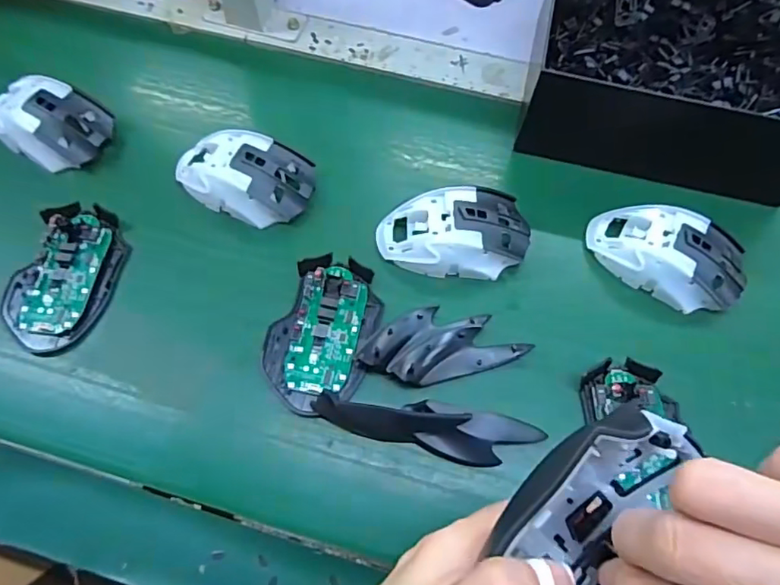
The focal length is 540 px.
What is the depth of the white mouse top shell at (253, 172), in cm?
43.6
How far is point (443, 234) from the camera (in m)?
0.398
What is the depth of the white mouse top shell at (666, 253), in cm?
41.7
